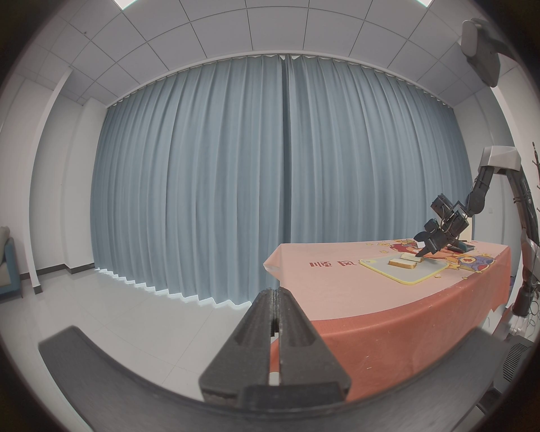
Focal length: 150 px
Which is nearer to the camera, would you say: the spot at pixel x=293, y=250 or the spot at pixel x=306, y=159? spot at pixel x=293, y=250
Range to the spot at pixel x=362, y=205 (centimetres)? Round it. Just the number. 118
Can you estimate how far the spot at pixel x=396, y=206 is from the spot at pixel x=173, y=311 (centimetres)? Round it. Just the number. 232
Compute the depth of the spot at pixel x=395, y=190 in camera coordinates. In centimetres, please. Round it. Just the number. 115
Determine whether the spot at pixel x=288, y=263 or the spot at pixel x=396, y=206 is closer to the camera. spot at pixel x=288, y=263
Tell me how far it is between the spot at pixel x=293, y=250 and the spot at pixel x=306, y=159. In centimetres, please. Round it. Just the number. 91
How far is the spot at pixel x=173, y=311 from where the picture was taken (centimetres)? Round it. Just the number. 103
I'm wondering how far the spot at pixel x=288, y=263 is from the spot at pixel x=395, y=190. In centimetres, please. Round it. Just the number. 142
